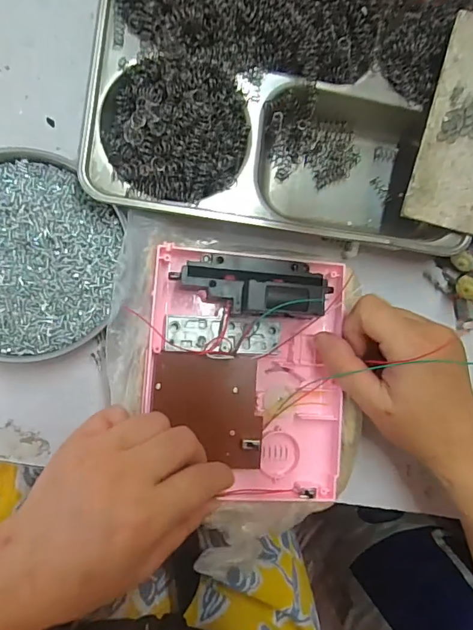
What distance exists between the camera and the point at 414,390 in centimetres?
26.9

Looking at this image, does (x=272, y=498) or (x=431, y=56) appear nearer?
(x=272, y=498)

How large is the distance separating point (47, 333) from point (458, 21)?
0.359 m

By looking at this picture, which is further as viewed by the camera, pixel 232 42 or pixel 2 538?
pixel 232 42

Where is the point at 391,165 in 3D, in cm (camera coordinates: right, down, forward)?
(12.6, -12.1, 36.6)

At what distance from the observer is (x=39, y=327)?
0.972 feet

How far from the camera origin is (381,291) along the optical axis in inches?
15.65

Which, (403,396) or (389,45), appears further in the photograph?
(389,45)

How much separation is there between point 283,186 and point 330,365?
0.143m

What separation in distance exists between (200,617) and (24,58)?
1.443 ft

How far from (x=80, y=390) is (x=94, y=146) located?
0.539 ft

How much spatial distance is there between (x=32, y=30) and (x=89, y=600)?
36.7 centimetres

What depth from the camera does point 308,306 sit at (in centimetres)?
28.1

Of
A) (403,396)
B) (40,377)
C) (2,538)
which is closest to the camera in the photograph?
(2,538)

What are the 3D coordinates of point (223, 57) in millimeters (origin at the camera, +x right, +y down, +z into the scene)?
(-8, -167, 292)

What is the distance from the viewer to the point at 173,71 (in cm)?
28.3

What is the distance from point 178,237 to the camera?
1.000 ft

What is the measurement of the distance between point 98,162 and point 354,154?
19.6 cm

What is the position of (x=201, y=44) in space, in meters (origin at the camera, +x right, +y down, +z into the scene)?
(-0.022, -0.173, 0.287)

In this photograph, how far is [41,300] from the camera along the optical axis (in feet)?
0.976

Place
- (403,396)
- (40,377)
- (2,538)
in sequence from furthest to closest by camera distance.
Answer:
(40,377)
(403,396)
(2,538)

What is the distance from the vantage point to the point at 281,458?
1.017 ft

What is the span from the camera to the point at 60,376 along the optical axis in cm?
31.3
